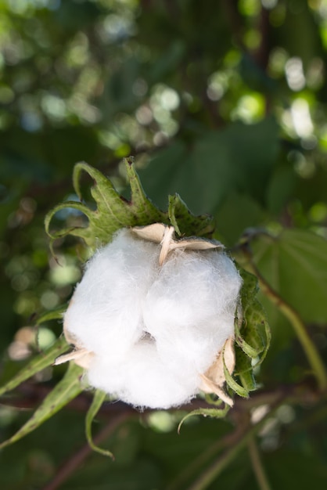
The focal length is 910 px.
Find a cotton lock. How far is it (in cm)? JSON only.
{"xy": [155, 318], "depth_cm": 32.0}
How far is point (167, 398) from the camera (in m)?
0.339
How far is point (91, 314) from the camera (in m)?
0.329
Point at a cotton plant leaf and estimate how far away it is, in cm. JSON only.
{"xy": [123, 210], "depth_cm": 33.5}
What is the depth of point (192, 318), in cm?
32.0
